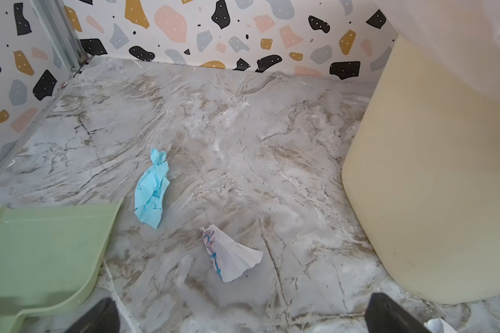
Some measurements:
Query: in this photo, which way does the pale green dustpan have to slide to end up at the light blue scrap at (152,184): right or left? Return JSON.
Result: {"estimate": "right"}
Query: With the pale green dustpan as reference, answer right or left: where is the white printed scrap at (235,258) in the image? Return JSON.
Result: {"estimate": "right"}
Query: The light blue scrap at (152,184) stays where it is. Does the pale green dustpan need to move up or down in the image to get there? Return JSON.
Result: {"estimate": "up"}
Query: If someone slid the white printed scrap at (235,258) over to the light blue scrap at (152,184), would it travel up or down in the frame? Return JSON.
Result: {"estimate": "up"}
